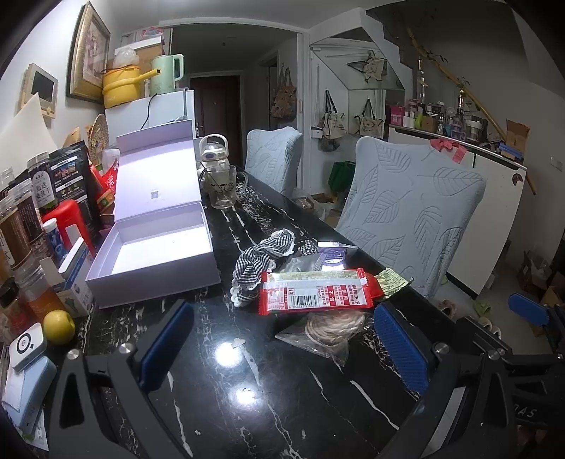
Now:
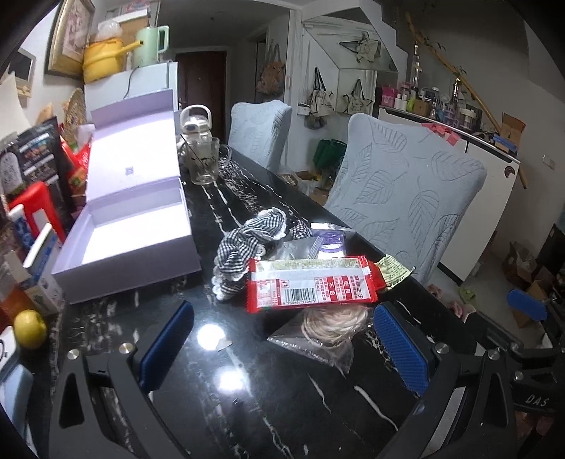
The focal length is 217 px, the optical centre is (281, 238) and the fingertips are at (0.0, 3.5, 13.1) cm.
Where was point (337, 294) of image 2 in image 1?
[336, 300]
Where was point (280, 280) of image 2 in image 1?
[287, 288]
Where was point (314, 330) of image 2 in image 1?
[316, 331]
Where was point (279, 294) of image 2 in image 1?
[286, 300]
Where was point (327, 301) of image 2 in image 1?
[327, 306]
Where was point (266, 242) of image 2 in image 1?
[276, 257]
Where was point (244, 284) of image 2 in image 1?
[257, 293]
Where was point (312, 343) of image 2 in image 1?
[313, 341]
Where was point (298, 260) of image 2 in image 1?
[303, 272]
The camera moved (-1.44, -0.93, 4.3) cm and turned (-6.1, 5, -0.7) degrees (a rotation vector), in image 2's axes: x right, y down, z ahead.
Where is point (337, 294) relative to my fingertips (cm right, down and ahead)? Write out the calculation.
In image 1: (336, 300)
Lens distortion: small
Without the rotation = (336, 300) rotated by (6.1, -5, 0.7) degrees = (315, 275)
Disparity in x = 315 - 337 = -22 px
Pixels from centre = 315 - 281 = 34 px
Depth = (focal length × move right - pixels from centre × move ahead) / disparity = (217 × (-1.44) - 34 × 4.3) / (-22) = (-312.48 - 146.2) / (-22) = -458.68 / (-22) = 20.8 cm
Right of the camera ≈ 5.7 cm
Down from the camera ≈ 5.7 cm
Offset = (right, down, depth) - fingertips = (5.7, 5.7, 20.8) - (0.0, 3.5, 13.1) = (5.7, 2.2, 7.7) cm
Between the fingers? no
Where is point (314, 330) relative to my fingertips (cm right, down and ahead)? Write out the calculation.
In image 1: (316, 331)
Lens distortion: small
Without the rotation = (316, 331) rotated by (6.1, -5, 0.7) degrees = (295, 304)
Disparity in y = 304 - 330 = -26 px
Pixels from centre = 304 - 238 = 66 px
Depth = (focal length × move down - pixels from centre × move ahead) / disparity = (217 × (-0.93) - 66 × 4.3) / (-26) = (-201.81 - 283.8) / (-26) = -485.61 / (-26) = 18.7 cm
Right of the camera ≈ 3.1 cm
Down from the camera ≈ 8.6 cm
Offset = (right, down, depth) - fingertips = (3.1, 8.6, 18.7) - (0.0, 3.5, 13.1) = (3.1, 5.1, 5.6) cm
Between the fingers? no
